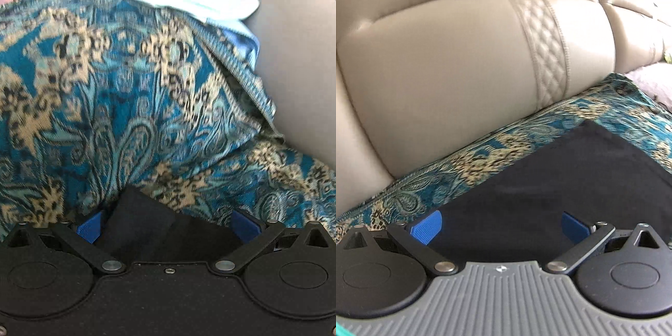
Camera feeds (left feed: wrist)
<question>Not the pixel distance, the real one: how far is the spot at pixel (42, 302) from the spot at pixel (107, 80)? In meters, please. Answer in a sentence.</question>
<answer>As the crow flies, the spot at pixel (42, 302) to the spot at pixel (107, 80) is 0.135 m.</answer>
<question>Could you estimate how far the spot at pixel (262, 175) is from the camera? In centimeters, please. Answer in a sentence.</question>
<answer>The distance between the lens and the spot at pixel (262, 175) is 17.9 cm.</answer>
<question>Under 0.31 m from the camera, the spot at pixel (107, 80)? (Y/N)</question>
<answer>Y.</answer>
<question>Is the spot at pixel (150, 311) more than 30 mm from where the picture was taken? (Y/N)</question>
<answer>Y.</answer>
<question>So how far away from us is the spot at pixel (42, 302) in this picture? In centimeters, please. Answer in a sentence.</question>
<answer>Seen from the camera, the spot at pixel (42, 302) lies at a depth of 3.6 cm.</answer>
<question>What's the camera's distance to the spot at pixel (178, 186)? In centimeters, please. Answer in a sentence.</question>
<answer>In this image, the depth of the spot at pixel (178, 186) is roughly 17.4 cm.</answer>
